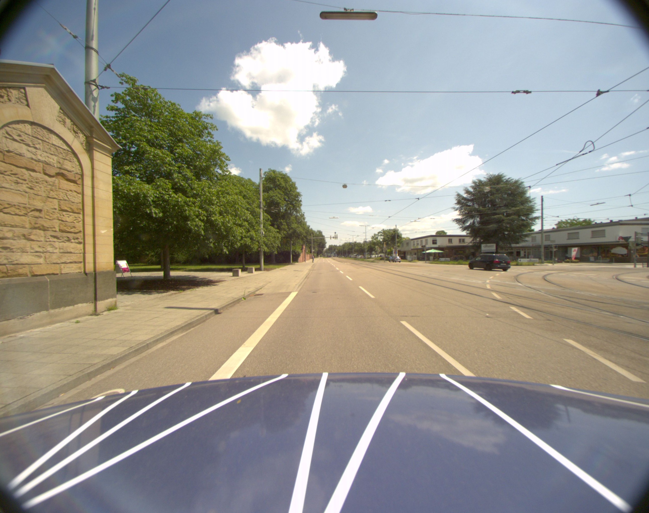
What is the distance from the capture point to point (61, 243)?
507 centimetres

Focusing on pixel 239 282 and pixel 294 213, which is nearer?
pixel 239 282

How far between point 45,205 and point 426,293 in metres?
11.4

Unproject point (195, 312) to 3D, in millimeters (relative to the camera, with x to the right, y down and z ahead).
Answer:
(-3880, 1587, 6809)

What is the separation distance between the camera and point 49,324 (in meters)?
4.81

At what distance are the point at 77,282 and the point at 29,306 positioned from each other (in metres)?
0.99

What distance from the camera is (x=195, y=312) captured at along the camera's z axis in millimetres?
6749

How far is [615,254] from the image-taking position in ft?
134

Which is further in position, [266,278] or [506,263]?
[506,263]

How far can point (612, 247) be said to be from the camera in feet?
136

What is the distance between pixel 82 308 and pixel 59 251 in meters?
1.41

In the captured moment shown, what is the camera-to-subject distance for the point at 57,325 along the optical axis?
4952 millimetres

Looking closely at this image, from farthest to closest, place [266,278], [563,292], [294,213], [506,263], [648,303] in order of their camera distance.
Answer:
[294,213], [506,263], [266,278], [563,292], [648,303]

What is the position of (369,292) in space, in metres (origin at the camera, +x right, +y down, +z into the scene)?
(1.92, 1.44, 9.88)

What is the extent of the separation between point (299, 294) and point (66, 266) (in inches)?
276

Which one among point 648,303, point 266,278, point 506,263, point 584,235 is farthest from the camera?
point 584,235

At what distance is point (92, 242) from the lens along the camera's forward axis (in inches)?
224

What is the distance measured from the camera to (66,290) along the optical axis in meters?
5.13

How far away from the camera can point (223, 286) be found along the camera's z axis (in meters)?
11.8

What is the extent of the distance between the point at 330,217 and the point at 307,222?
4.23 meters

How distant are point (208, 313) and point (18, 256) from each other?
375cm

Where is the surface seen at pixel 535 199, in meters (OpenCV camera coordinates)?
(40.75, -11.63, 44.29)

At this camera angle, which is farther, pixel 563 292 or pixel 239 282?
pixel 239 282
